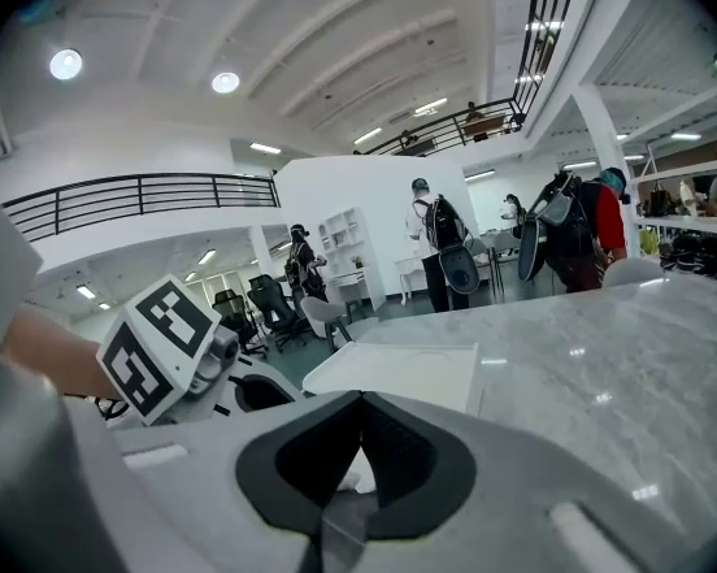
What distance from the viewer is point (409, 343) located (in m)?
0.484

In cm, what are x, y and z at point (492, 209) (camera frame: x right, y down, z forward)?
(334.1, -196.7, 416.6)

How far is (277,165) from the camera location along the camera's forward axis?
18.735ft

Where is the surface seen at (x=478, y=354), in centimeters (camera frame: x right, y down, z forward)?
(15.7, 8.8, 22.2)

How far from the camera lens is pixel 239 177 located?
3847mm

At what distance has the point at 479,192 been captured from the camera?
4207 mm

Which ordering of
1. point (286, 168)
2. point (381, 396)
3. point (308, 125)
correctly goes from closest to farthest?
1. point (381, 396)
2. point (286, 168)
3. point (308, 125)

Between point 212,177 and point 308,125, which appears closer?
point 212,177

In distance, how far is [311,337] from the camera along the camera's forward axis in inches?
116.95

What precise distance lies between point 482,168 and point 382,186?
2.853 metres

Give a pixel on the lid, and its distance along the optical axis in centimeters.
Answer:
[400, 373], 25.6 centimeters

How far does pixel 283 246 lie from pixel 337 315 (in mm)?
5800

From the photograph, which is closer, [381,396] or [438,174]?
[381,396]

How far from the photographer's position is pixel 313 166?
3.751 m

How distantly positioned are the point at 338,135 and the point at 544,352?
8510 mm

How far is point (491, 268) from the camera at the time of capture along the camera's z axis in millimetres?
2414

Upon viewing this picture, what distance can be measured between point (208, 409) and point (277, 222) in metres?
4.941

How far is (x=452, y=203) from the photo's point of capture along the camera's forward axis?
9.106 feet
